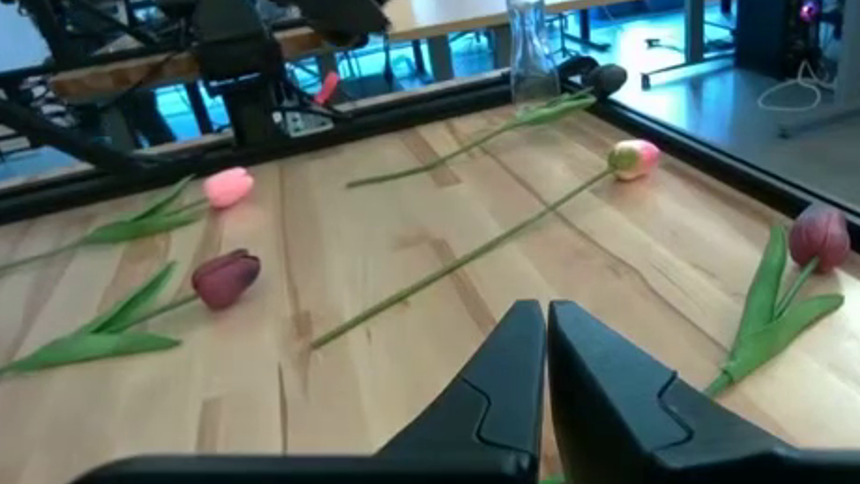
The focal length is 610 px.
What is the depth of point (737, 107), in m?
3.091
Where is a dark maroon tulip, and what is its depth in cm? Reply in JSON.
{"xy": [225, 277], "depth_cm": 42.2}
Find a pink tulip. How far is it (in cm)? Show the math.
Pixel: (229, 185)
Edge pixels: (206, 196), (253, 178)
Span in pixels = √((253 − 206)² + (196 − 178)²) = 50 px
Actual span ≈ 4.6 cm
Depth = focal length × actual span ÷ span in pixels = 610 × 4.6 ÷ 50 = 56.1 cm
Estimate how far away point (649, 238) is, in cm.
43.7
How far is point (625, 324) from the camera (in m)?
0.354
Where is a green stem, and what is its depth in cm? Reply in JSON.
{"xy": [490, 245], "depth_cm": 45.8}
